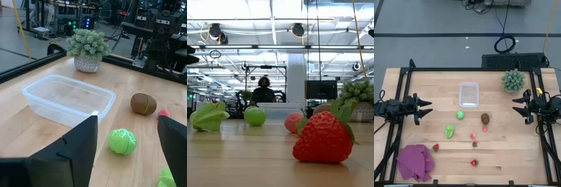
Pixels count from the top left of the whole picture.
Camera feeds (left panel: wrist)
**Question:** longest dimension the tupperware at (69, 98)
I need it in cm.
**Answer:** 16.7cm.

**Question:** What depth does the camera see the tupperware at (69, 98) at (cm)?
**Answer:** 42.0cm.

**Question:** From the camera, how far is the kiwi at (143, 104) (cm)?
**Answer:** 41.3cm.

